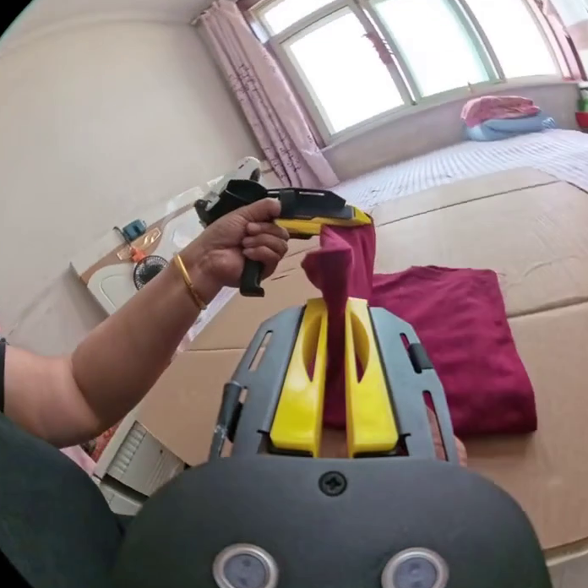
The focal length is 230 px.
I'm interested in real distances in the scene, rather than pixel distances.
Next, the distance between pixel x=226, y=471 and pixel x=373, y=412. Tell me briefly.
~4.5cm

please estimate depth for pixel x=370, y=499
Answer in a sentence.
It's 3.7cm away.

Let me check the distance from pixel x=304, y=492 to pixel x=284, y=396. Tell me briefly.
Best guess: 3.3cm.

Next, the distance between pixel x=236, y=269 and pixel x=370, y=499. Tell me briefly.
Somewhere around 22.5cm.

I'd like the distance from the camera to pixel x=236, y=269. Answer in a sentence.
Its depth is about 23.7cm.

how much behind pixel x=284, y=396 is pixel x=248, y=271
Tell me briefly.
Just about 16.6cm.

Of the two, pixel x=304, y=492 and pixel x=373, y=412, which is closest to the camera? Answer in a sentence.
Pixel x=304, y=492 is nearer the lens.

